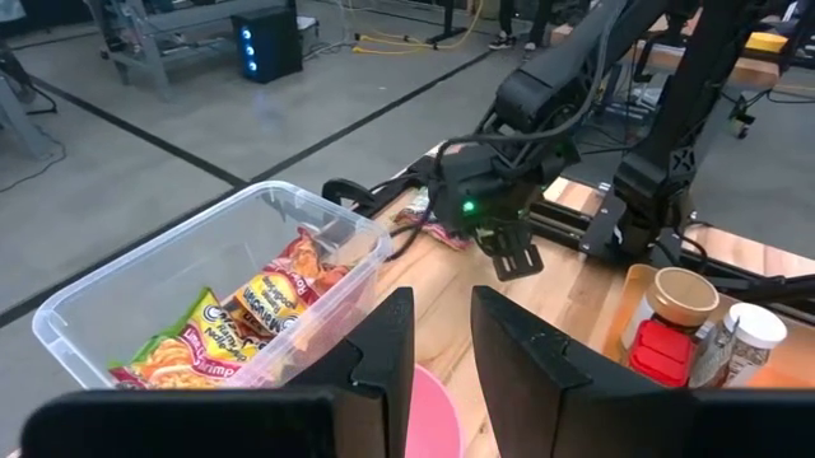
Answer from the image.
Q1. Which image direction, left or right, takes a centred tool away from the packet at (199,351)?
A1. right

Q2. Assuming grippers parked at each side edge of the image and the closer one picks things up, will the right gripper pick up the packet at (199,351)?
A2. no

